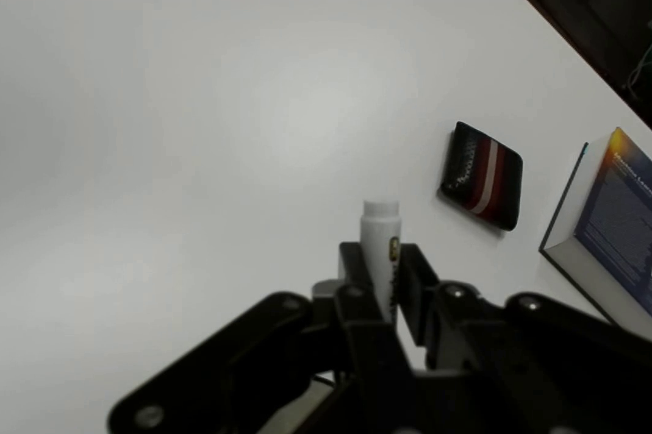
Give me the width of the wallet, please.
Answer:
That'd be about 9.0 cm.
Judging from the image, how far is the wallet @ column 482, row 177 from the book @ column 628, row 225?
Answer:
Estimated: 19.6 cm.
